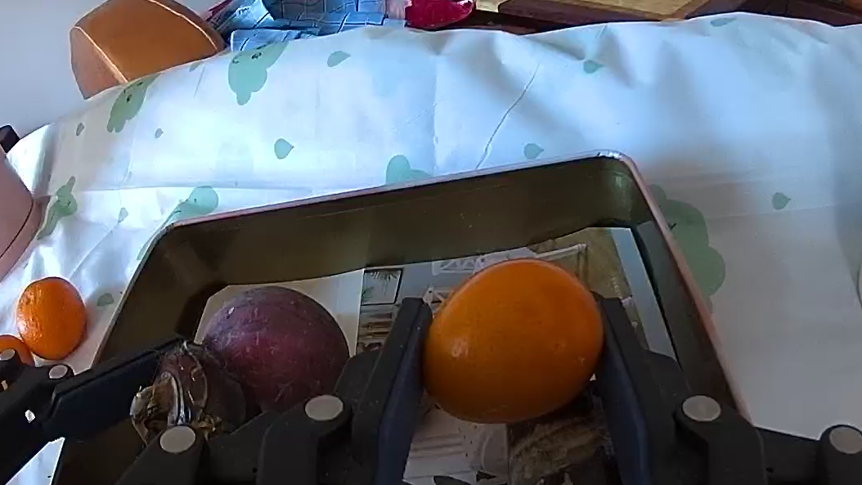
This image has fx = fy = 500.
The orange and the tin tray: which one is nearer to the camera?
It looks like the orange is nearer.
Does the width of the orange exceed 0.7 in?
Yes
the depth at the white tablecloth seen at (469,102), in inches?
About 9.4 in from the camera.
